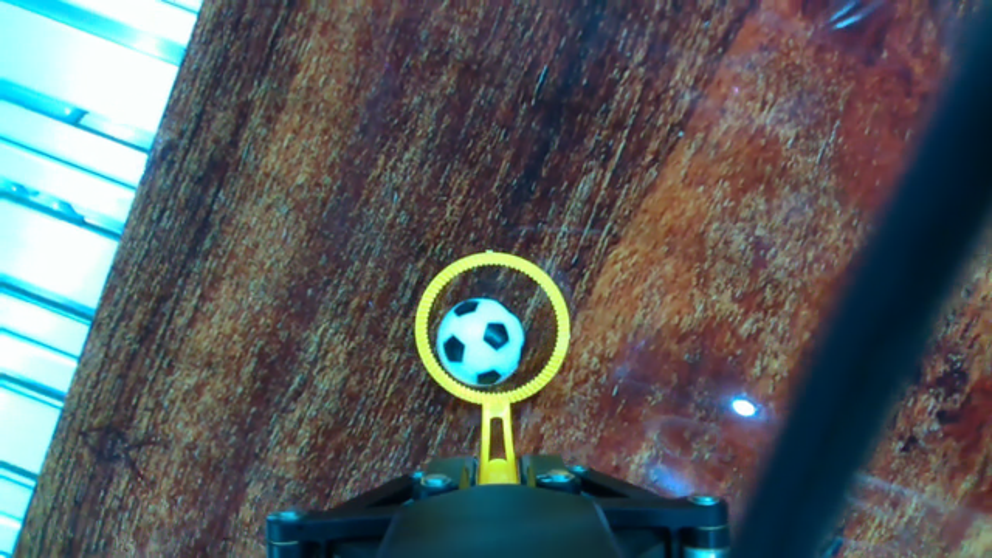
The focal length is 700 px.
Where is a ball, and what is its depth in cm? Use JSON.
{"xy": [481, 332], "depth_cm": 26.7}
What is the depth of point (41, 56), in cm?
30.0
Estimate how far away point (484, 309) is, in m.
0.271
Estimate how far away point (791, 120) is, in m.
0.291
